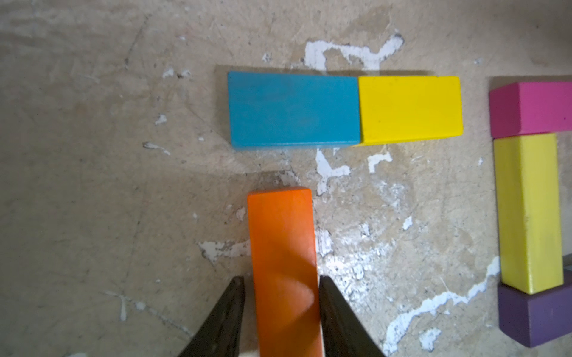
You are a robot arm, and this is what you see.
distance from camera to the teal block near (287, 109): 87 mm
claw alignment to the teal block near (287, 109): 1 mm to the right, 73 mm up
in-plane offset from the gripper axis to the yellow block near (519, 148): 140 mm to the right, 48 mm up
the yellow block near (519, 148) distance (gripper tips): 156 mm
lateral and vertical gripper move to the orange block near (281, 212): 1 mm to the left, 38 mm up
